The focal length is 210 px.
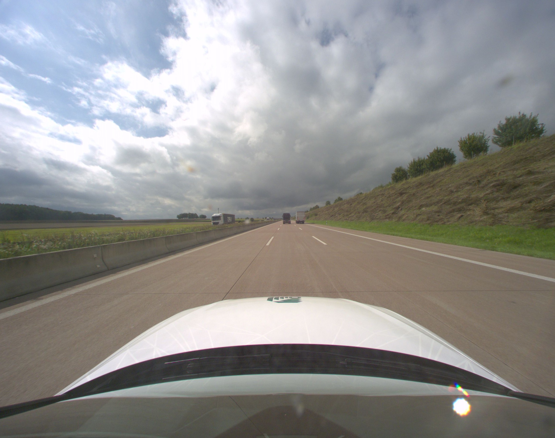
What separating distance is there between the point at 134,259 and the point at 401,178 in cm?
5861

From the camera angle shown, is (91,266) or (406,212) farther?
(406,212)

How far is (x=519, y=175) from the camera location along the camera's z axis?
17399 millimetres

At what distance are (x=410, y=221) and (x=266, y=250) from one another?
2117 centimetres

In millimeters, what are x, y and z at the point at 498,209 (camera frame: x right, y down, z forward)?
(15961, -575, 15291)

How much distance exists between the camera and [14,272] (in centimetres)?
450

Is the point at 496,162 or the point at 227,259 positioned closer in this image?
the point at 227,259

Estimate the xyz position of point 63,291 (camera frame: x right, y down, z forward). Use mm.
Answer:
(-4788, 1605, 4552)

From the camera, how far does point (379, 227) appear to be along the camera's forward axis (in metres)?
28.2

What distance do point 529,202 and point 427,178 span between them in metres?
23.9

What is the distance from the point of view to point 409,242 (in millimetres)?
12571

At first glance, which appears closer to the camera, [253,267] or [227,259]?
[253,267]

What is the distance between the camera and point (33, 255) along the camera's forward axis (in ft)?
16.0

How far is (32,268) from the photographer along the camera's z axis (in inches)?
189

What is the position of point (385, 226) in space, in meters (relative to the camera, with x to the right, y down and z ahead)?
(13.43, 1.16, 26.86)

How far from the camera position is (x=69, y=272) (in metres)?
5.55

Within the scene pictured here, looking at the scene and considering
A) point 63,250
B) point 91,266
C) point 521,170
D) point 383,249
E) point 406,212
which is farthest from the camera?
point 406,212

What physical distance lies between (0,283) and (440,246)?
15.1 metres

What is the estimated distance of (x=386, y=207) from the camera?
35472 millimetres

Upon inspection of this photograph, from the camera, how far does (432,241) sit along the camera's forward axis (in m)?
12.6

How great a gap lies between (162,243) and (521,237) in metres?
18.8

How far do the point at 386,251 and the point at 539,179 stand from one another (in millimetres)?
15967

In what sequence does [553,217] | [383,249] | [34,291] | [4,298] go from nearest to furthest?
[4,298], [34,291], [383,249], [553,217]
